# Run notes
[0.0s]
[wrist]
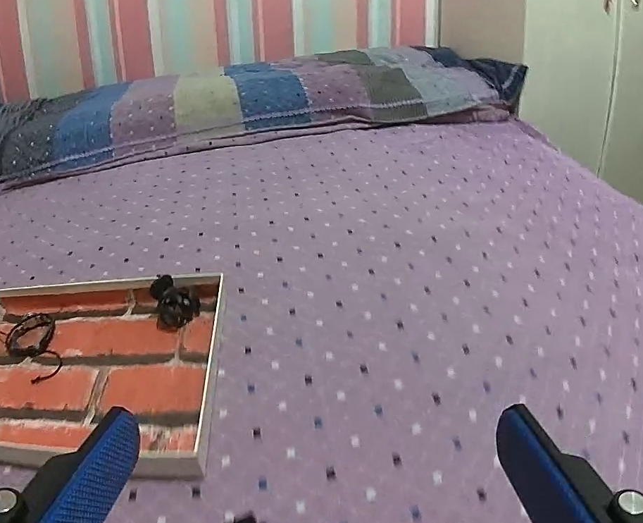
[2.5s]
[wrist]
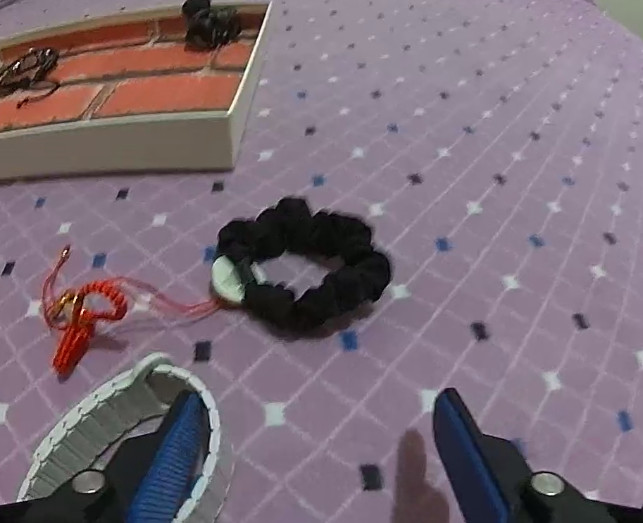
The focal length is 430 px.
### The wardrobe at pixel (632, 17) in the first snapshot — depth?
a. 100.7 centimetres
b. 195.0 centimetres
a. 100.7 centimetres

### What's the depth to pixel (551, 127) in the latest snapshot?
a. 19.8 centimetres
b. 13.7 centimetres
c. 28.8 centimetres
c. 28.8 centimetres

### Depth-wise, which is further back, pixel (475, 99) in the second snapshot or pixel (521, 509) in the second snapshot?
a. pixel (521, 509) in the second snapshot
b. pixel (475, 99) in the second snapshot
b. pixel (475, 99) in the second snapshot

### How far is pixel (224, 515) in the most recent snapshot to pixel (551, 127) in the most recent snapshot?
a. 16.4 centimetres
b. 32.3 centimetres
b. 32.3 centimetres

